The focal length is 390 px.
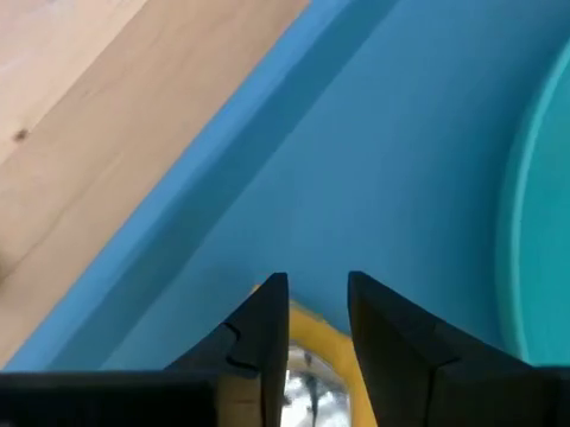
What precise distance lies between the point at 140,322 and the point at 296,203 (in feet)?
0.232

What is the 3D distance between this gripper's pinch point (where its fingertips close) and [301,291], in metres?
0.035

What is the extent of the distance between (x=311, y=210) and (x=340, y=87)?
4.9 centimetres

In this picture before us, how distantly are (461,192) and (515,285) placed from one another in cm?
4.3

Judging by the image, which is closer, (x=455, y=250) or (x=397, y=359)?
(x=397, y=359)

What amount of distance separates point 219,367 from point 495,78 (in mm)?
158

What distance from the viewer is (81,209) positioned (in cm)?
13.6

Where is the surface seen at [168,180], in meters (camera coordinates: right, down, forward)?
(-0.036, -0.010, 0.119)

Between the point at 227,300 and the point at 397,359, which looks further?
the point at 227,300

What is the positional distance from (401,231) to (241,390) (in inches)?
4.55

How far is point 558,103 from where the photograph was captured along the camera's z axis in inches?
5.88

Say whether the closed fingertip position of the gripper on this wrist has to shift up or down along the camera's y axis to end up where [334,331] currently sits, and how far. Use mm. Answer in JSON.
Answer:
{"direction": "down", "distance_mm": 22}

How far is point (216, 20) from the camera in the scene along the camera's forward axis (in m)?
0.145

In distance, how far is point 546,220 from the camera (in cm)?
15.2

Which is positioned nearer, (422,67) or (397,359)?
(397,359)

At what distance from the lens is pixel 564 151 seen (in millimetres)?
153

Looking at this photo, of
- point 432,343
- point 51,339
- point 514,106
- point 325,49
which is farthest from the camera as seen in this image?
point 514,106

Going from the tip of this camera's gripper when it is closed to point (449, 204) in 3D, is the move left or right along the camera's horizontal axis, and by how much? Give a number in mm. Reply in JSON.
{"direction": "right", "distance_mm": 56}

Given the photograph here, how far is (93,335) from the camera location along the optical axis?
0.392ft

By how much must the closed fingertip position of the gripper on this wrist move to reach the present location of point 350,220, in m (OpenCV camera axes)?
(0.017, -0.018, 0.038)

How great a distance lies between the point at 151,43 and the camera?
142 millimetres

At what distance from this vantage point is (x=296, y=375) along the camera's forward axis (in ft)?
0.410

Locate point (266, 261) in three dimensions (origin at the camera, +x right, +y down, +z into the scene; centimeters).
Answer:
(-0.7, 1.8, 14.3)

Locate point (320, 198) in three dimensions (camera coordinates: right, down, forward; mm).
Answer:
(13, -6, 146)

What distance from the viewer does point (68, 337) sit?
0.113m

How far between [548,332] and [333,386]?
90mm

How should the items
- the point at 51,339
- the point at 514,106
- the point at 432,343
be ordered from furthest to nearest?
the point at 514,106, the point at 51,339, the point at 432,343
